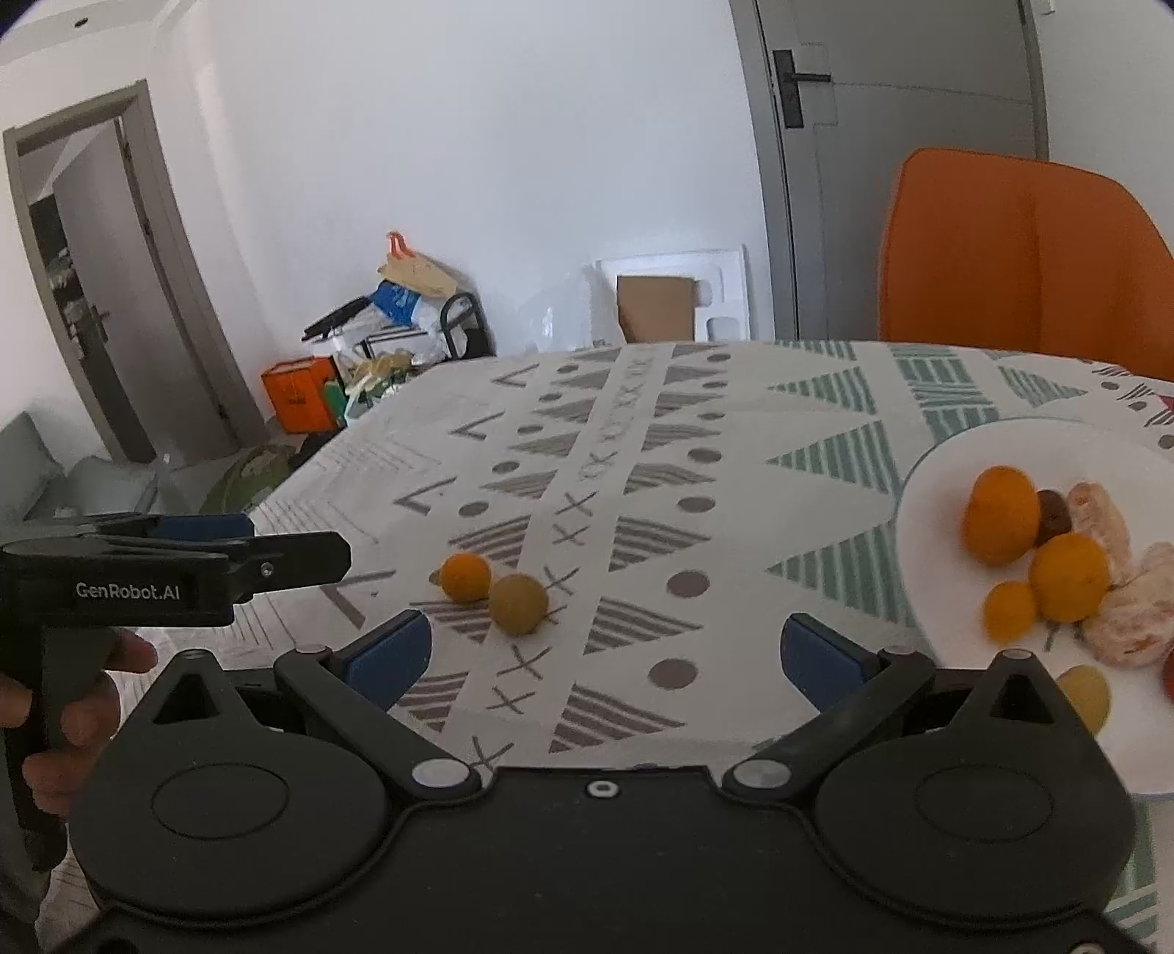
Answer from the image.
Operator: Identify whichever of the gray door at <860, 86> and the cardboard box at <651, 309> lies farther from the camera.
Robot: The cardboard box
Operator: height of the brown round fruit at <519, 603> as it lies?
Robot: About 2.0 cm
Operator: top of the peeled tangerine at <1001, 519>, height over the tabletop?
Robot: About 4.2 cm
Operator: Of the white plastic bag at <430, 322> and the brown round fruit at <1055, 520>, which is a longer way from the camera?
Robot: The white plastic bag
